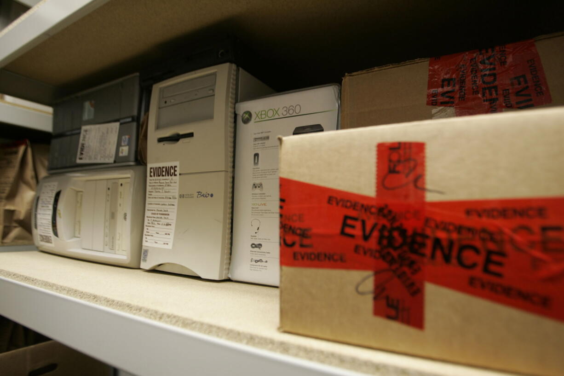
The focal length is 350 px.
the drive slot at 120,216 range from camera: 0.666 meters
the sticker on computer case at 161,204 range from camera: 0.619 meters
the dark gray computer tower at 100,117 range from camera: 0.745 meters
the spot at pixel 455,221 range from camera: 0.292 meters
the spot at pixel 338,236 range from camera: 0.326 meters
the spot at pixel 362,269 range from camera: 0.316 meters
